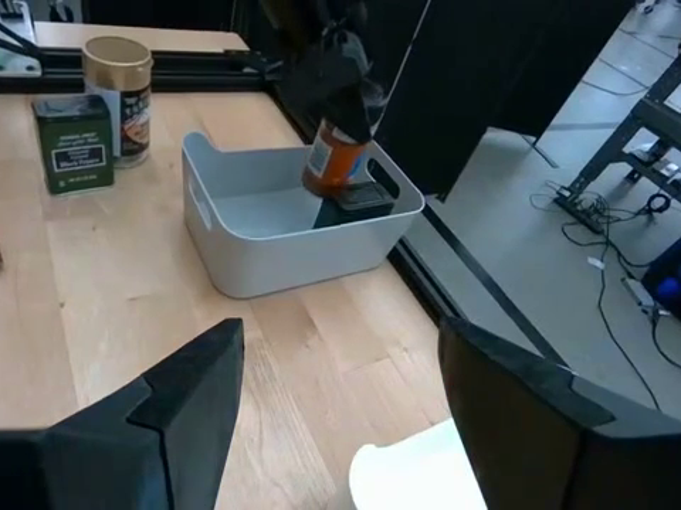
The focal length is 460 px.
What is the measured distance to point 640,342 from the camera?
189.6cm

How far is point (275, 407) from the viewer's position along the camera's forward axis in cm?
33.0

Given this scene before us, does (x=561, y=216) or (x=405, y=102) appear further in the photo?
(x=561, y=216)

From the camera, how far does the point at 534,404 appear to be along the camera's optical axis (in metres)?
0.072

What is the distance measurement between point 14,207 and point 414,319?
369mm

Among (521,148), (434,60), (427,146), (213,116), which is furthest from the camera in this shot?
(521,148)

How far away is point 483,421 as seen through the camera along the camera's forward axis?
0.087 metres

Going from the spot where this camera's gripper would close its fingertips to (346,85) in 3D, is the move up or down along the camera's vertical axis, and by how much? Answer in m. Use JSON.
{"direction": "up", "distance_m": 0.123}

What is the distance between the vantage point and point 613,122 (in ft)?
11.702

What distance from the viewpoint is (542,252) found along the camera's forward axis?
2.130 meters

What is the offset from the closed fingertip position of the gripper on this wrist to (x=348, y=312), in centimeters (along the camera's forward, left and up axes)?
(30.2, -0.6, -3.2)

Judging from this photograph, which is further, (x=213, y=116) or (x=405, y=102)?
(x=405, y=102)

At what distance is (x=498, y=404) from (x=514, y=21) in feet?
5.681

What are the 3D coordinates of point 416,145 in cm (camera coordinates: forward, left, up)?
(180.6, -28.7, 42.4)

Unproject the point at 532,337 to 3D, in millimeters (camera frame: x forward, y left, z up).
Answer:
(1719, -687, -300)

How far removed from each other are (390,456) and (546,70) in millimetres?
2755

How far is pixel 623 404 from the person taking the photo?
69 millimetres

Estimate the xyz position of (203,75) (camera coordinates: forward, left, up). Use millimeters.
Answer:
(584, 179, 234)

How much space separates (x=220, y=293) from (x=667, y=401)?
1.880 meters

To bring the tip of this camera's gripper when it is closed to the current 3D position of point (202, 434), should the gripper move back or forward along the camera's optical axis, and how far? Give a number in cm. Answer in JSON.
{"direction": "back", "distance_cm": 3.8}

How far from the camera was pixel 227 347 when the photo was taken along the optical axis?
3.33 inches

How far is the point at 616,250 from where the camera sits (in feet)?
7.675

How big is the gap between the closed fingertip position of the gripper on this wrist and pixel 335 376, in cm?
26.5

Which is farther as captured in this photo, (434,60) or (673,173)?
(673,173)

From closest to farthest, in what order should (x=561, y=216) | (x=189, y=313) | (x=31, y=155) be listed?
(x=189, y=313) → (x=31, y=155) → (x=561, y=216)

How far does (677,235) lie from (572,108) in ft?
4.584

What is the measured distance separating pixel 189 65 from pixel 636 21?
21.459 feet
